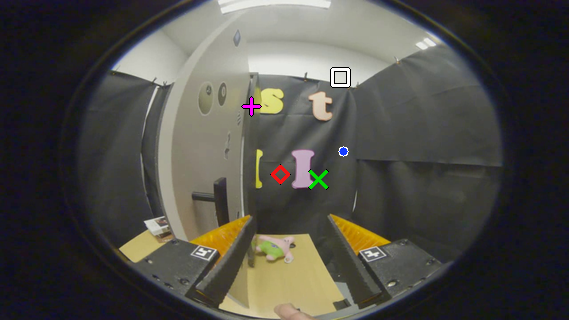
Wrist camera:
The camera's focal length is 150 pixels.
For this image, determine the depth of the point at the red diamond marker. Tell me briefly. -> Approximately 100.9 cm.
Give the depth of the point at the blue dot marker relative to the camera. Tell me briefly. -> Roughly 102.6 cm.
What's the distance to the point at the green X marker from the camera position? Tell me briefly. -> Around 103.1 cm.
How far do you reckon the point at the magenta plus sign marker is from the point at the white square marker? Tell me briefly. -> Somewhere around 109.2 cm.
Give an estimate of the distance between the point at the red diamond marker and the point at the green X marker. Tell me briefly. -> Estimated: 27.8 cm.
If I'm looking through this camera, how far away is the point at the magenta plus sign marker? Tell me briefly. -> Somewhere near 41.2 cm.
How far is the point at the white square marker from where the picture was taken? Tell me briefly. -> Roughly 101.9 cm from the viewpoint.
